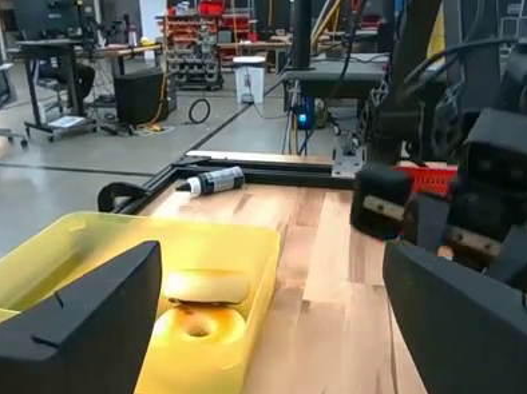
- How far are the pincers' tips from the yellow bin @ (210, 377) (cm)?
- About 23.7 centimetres straight-line.
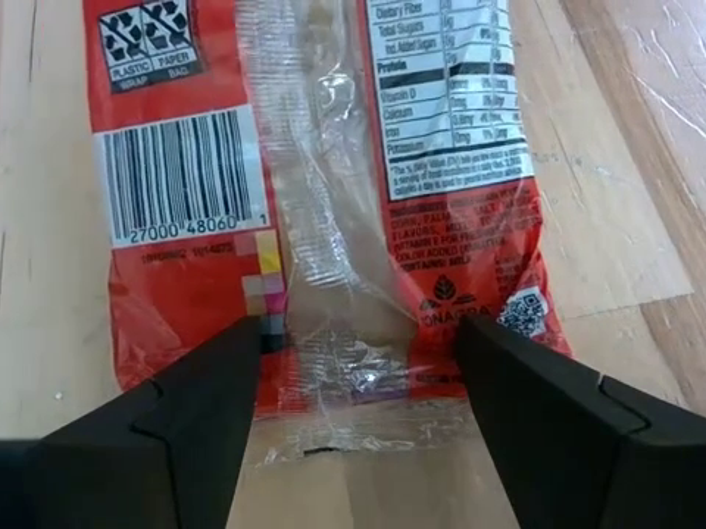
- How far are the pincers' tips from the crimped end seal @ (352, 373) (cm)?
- About 2.0 centimetres straight-line.
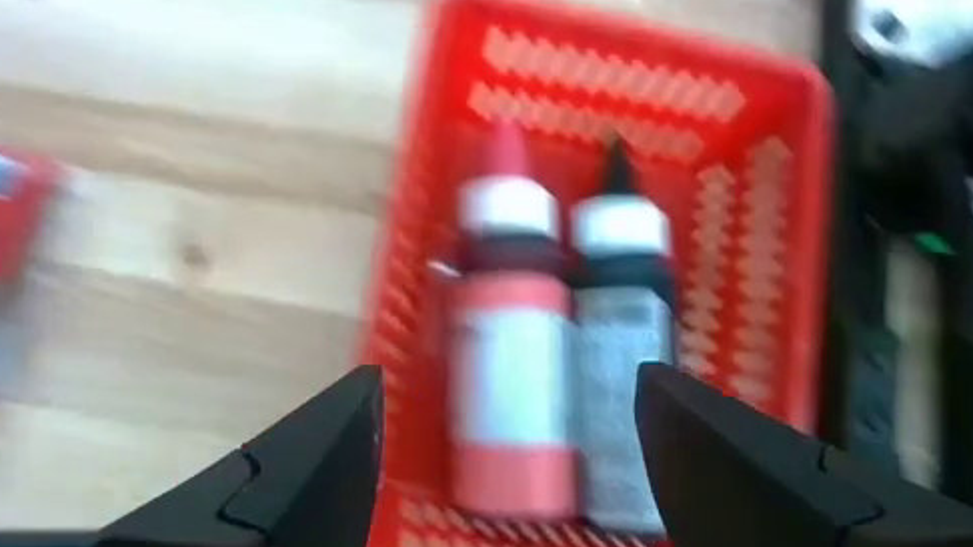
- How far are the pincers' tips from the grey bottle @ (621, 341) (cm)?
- About 8.5 centimetres straight-line.
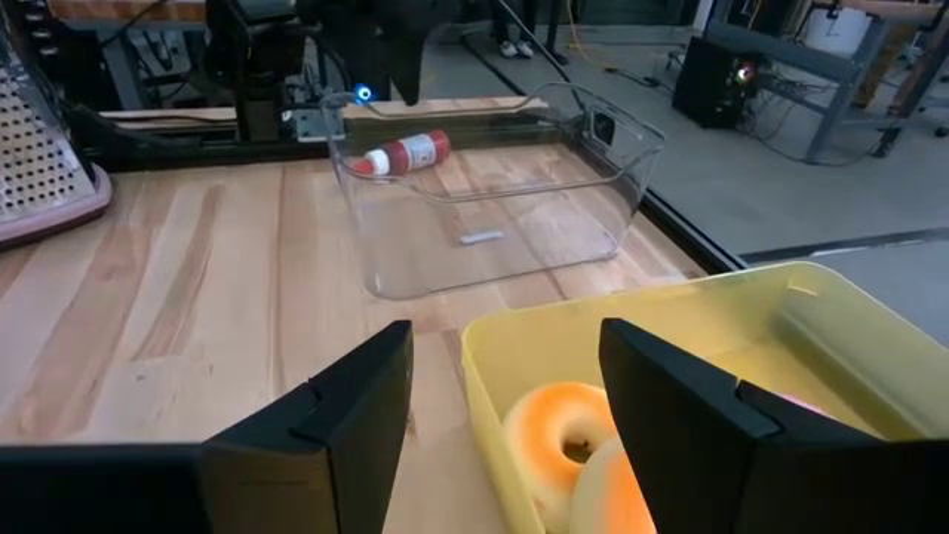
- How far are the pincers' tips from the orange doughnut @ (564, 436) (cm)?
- About 16.1 centimetres straight-line.
